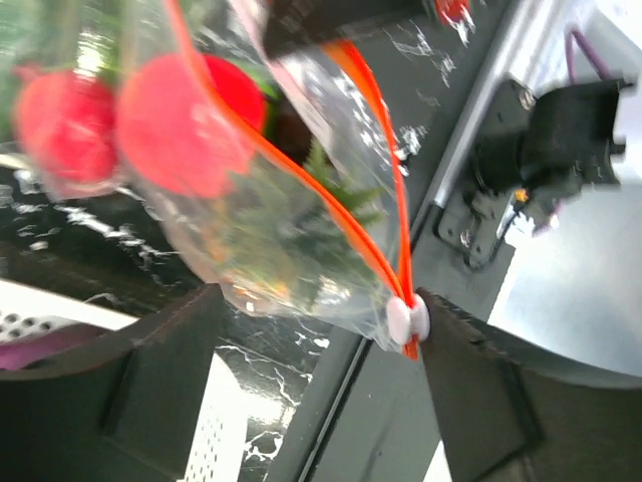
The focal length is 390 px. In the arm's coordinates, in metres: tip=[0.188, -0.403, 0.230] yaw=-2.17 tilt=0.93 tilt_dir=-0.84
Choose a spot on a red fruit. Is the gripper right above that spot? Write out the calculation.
Red fruit: at (63, 112)
Where the gripper would land: (246, 272)
Gap right in the picture ≈ -0.127 m
Gap up in the picture ≈ 0.105 m
Picture right, in the arm's axes = (cos(yaw), sin(yaw)) = (cos(-2.17), sin(-2.17)) = (-0.564, -0.826)
Picture up, in the arm's axes = (-sin(yaw), cos(yaw)) = (0.826, -0.564)
Move = gap right × picture right + gap up × picture up = -0.127 × (-0.564, -0.826) + 0.105 × (0.826, -0.564) = (0.158, 0.046) m
New position = tip + move = (0.188, -0.403) + (0.158, 0.046) = (0.346, -0.357) m
Distance to move = √(0.158² + 0.046²) = 0.165 m
Lined up (within 0.02 m)? 0.165 ≥ 0.02, so no
